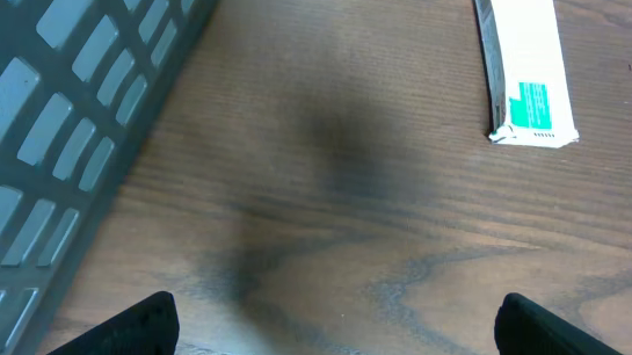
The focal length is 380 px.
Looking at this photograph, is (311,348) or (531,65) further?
(531,65)

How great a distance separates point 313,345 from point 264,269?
1.96 inches

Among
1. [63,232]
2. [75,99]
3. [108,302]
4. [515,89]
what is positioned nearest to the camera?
[75,99]

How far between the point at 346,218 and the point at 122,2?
0.15 metres

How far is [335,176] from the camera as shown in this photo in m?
0.23

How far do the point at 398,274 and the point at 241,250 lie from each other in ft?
0.30

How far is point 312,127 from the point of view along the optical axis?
9.59 inches

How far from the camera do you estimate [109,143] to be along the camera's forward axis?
7.11 inches

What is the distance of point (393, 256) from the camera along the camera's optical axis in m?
0.22

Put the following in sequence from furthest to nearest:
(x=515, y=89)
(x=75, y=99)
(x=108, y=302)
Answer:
(x=515, y=89)
(x=108, y=302)
(x=75, y=99)

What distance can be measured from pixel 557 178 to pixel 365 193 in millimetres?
132

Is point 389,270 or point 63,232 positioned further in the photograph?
point 389,270

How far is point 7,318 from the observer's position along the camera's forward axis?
0.509ft

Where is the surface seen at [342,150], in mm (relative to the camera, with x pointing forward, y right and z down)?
(240, 17, -17)

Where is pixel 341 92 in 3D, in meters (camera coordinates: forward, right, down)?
(0.252, 0.017, -0.057)

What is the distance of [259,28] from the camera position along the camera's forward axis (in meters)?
0.26

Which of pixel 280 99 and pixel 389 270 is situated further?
pixel 280 99

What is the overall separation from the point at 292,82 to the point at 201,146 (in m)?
0.07

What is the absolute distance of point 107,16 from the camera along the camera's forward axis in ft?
0.48

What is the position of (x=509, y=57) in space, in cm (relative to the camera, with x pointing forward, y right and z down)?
(24.0, 12.7, -7.9)

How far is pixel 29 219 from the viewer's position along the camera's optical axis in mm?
146

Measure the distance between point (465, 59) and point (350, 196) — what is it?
133mm

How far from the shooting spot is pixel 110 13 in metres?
0.15
